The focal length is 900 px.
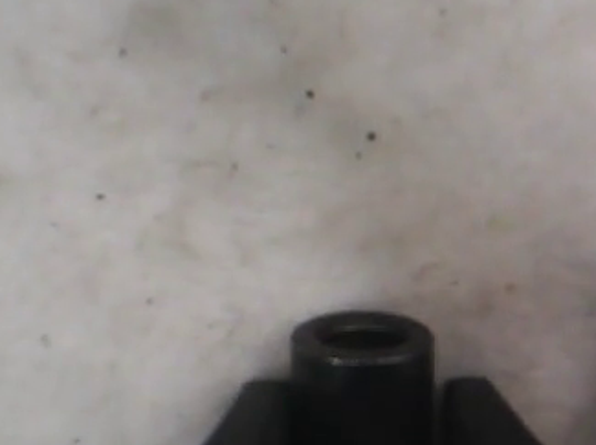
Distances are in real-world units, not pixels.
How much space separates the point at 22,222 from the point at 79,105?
17 mm

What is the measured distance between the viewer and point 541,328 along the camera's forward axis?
0.12 m

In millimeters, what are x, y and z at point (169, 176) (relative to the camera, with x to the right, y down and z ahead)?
(-16, -6, 115)

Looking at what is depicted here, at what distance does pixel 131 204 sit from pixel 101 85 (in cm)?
1.5

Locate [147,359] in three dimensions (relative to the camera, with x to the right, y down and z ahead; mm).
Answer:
(-20, 18, 121)

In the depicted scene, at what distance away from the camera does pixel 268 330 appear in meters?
0.12

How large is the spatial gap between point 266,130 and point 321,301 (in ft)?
0.08

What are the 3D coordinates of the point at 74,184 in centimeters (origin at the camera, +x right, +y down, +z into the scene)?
(-2.8, -0.5, 11.6)

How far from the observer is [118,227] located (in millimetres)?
117

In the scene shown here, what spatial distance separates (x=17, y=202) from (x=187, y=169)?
0.072 ft

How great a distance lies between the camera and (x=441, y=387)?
11.9 centimetres

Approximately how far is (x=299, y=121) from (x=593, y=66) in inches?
1.46

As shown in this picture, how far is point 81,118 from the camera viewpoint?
0.374 ft

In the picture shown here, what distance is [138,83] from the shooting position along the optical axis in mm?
112

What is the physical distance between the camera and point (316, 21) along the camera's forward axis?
4.29 inches

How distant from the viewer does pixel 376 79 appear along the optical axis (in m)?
0.11

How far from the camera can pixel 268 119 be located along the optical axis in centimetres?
11.2

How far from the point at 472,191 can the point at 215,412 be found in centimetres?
4.5
